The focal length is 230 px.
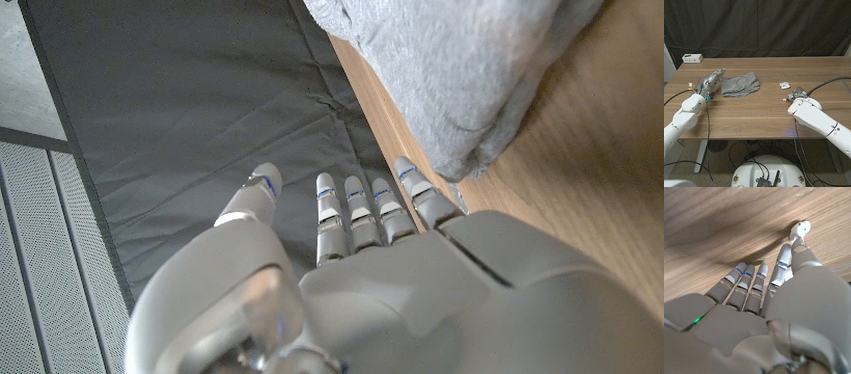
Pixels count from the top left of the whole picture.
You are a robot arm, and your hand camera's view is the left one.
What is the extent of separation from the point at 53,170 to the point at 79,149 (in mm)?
885

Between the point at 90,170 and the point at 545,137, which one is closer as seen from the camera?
the point at 545,137

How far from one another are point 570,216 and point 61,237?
1.783 meters

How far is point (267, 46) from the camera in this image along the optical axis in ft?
1.908

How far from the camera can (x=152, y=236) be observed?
25.79 inches

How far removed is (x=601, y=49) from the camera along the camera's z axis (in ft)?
0.245

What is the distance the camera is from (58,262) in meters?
1.100

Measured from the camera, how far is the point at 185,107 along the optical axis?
62.9 centimetres

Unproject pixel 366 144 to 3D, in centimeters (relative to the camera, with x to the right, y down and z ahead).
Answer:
(9.2, -10.2, 53.7)

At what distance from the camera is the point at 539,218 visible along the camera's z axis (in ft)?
0.442

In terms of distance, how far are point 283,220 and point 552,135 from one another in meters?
0.530

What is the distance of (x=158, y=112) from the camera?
64.5cm

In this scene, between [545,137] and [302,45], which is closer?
[545,137]

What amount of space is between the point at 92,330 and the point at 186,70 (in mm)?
1269

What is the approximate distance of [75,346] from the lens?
1.032m

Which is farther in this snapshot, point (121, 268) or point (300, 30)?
point (121, 268)

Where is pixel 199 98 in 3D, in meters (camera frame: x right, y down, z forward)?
(-0.342, -0.231, 0.620)

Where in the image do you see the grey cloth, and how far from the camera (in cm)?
(467, 73), 7.8 cm
